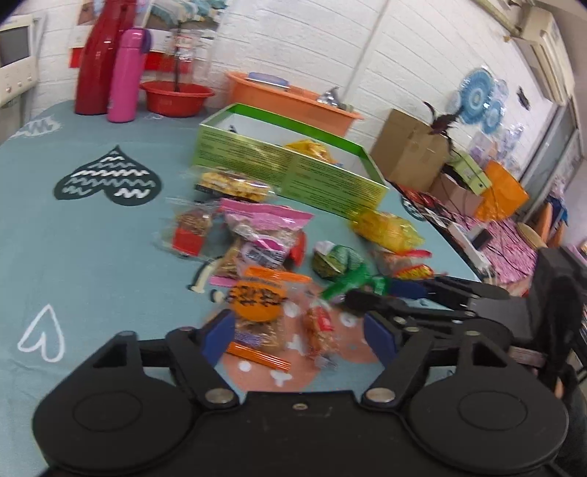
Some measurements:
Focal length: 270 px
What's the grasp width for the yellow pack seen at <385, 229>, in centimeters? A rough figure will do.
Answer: The yellow pack seen at <385, 229>: about 4 cm.
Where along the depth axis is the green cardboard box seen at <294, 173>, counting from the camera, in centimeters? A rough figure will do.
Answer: It's roughly 35 cm from the lens.
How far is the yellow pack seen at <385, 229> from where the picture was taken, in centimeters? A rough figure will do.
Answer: The yellow pack seen at <385, 229> sits about 31 cm away.
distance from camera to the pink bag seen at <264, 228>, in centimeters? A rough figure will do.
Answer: About 22 cm from the camera.
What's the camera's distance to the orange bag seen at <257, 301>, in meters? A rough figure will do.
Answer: It's about 0.18 m away.
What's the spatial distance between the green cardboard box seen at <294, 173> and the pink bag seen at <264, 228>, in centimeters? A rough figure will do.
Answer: Just about 16 cm.
